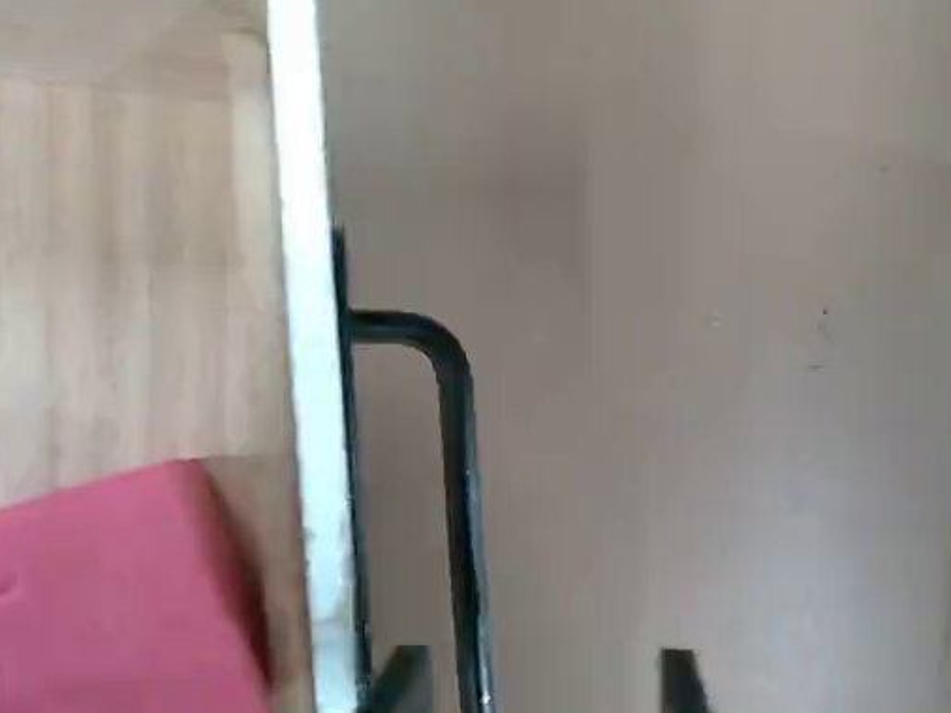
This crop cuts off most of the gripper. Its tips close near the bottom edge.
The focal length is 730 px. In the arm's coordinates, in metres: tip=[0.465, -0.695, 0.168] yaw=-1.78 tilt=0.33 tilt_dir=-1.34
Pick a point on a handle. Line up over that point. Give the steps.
Handle: pixel (465, 546)
Going straight down, the gripper lands at: (458, 567)
Error right in the picture ≈ -0.011 m
Error up in the picture ≈ 0.023 m
Picture right, in the arm's axes = (cos(yaw), sin(yaw)) = (cos(-1.78), sin(-1.78)) = (-0.208, -0.978)
Picture up, in the arm's axes = (-sin(yaw), cos(yaw)) = (0.978, -0.208)
Move = error right × picture right + error up × picture up = -0.011 × (-0.208, -0.978) + 0.023 × (0.978, -0.208) = (0.025, 0.006) m
New position = tip + move = (0.465, -0.695) + (0.025, 0.006) = (0.490, -0.689) m
Length of the move = √(0.025² + 0.006²) = 0.026 m
Already lined up (within 0.02 m)? 0.026 ≥ 0.02, so no
